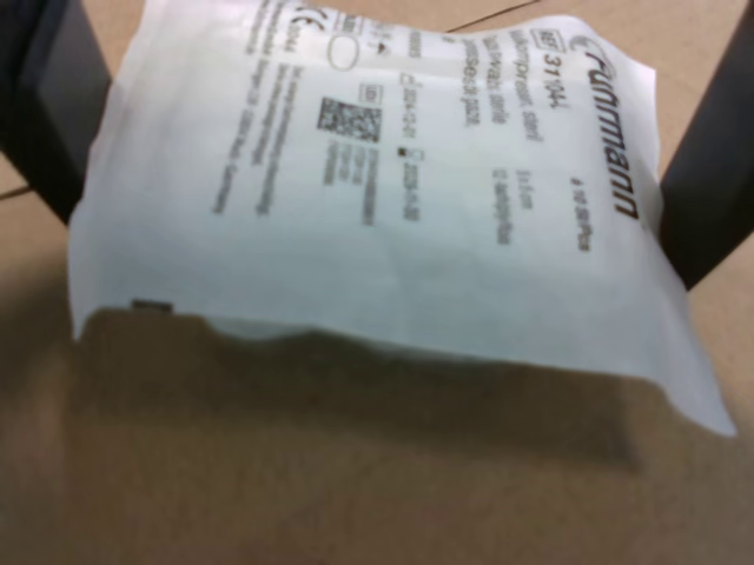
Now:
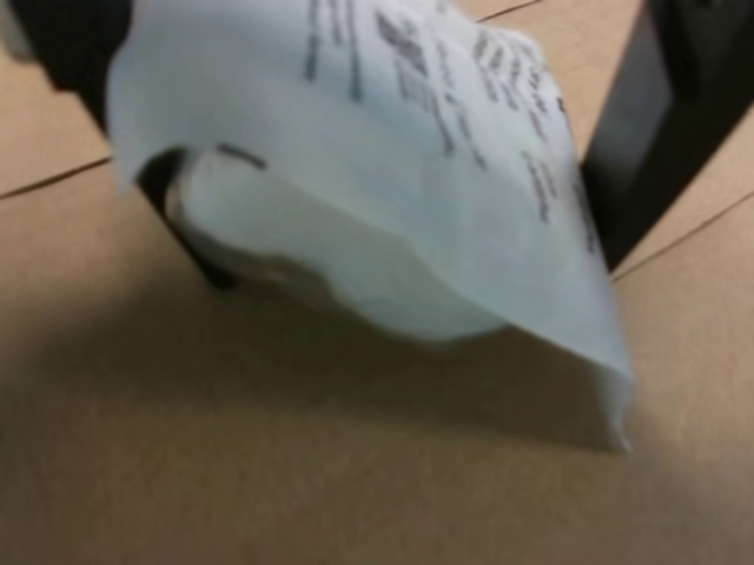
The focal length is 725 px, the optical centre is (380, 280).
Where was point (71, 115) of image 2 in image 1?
hidden
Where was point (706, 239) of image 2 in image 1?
hidden
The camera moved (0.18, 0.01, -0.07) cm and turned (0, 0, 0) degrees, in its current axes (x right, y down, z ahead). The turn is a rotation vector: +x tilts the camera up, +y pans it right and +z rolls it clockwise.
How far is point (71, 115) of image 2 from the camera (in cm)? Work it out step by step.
In image 1: hidden, so can't triangulate
Depth: about 13.8 cm
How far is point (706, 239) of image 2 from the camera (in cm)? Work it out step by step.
In image 1: hidden, so can't triangulate
Depth: about 12.8 cm
